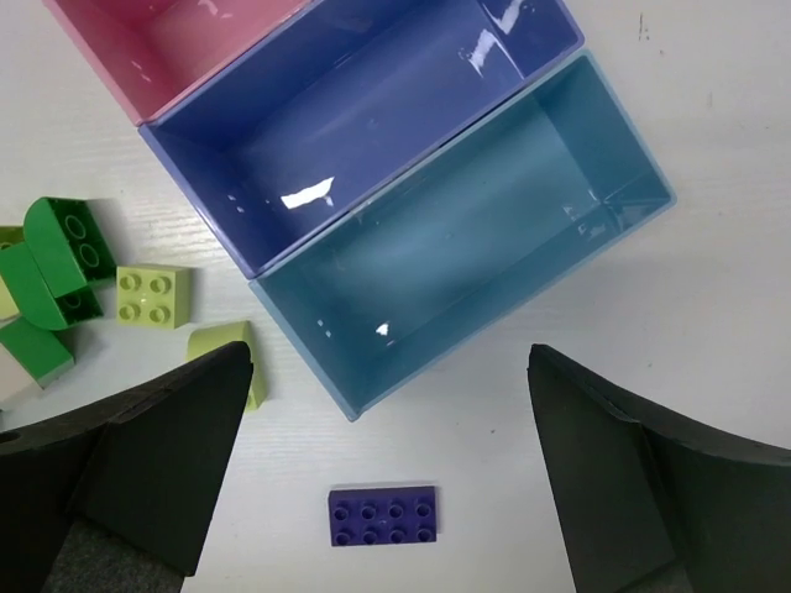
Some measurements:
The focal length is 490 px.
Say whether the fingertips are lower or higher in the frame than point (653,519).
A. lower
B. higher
B
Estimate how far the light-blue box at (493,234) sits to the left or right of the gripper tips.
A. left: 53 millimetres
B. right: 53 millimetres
B
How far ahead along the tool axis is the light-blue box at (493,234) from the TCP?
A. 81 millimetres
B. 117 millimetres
B
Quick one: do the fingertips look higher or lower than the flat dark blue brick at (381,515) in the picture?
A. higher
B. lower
A
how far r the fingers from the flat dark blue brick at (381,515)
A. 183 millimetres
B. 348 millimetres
A
